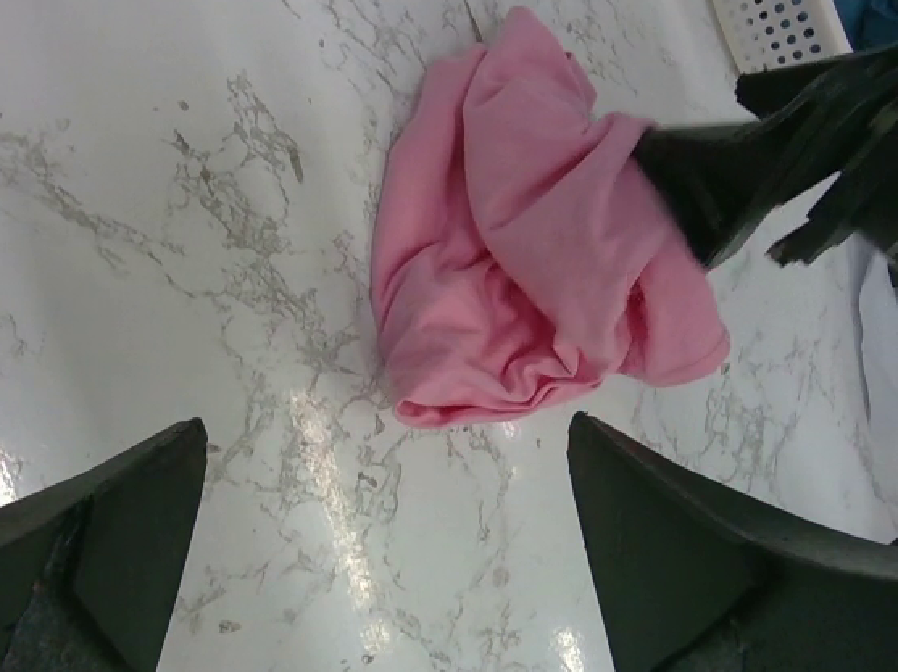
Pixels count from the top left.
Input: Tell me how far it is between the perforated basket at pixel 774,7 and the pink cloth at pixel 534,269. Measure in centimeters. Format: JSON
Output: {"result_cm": 30.9}
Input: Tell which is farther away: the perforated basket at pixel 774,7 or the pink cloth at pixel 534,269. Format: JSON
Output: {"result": "perforated basket"}
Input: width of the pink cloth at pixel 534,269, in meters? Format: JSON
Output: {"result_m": 0.142}
